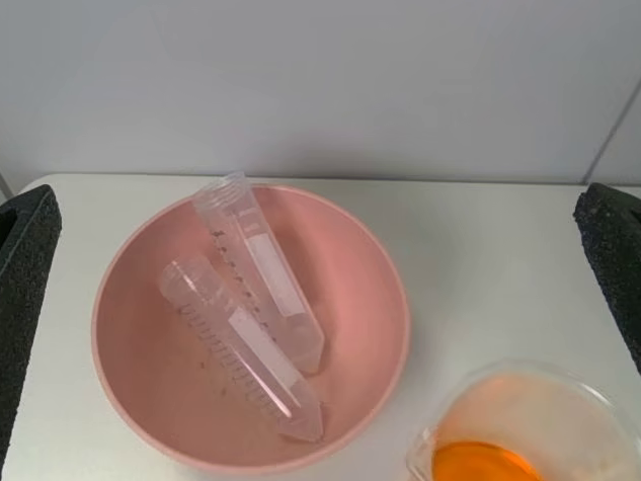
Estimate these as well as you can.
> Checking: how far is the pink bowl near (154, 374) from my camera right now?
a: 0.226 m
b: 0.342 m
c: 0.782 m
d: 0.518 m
b: 0.342 m
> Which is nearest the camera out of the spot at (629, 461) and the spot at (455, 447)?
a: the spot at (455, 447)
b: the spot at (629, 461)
b: the spot at (629, 461)
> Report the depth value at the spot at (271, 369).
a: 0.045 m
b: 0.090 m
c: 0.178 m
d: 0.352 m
d: 0.352 m
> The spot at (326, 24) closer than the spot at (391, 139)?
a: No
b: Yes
b: Yes
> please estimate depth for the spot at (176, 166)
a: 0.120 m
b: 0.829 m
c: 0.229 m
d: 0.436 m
d: 0.436 m
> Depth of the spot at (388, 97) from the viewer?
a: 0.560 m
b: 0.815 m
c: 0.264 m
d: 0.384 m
d: 0.384 m
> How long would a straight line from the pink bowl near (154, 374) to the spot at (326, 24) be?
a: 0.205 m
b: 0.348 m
a: 0.205 m
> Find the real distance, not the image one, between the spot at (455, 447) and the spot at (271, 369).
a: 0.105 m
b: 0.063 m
a: 0.105 m
